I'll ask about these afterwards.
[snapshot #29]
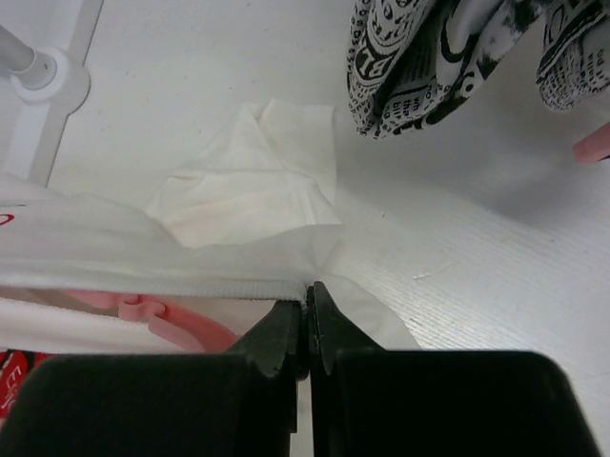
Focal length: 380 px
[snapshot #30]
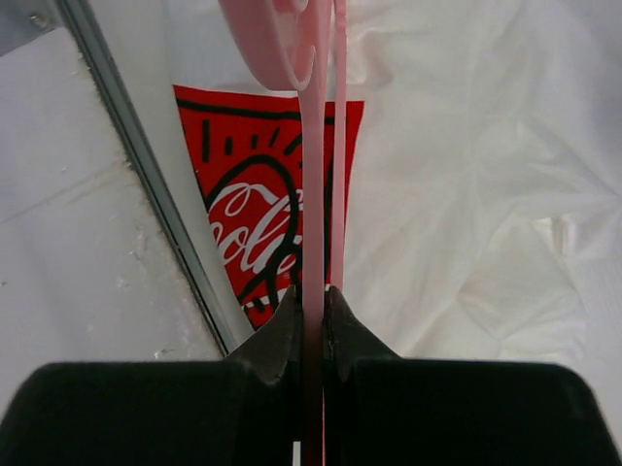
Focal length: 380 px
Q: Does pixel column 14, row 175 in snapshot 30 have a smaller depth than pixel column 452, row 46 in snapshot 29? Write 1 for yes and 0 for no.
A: 0
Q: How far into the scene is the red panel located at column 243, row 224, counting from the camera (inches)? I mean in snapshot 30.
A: approx. 11.6 inches
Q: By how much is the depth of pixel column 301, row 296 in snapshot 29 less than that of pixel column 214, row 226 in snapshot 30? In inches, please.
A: 7.2 inches
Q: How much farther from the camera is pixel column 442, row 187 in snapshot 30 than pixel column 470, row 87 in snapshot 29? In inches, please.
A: 6.9 inches
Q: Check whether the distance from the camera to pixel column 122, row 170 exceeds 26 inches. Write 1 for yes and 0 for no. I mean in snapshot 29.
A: 0
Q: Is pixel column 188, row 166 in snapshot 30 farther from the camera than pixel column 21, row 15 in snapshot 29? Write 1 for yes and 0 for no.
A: 0
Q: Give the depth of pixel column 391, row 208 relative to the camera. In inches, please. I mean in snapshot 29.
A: approx. 11.2 inches
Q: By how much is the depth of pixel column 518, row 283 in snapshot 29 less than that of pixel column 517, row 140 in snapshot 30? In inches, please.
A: 1.8 inches
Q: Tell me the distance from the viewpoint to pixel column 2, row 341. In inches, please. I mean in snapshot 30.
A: approx. 13.3 inches
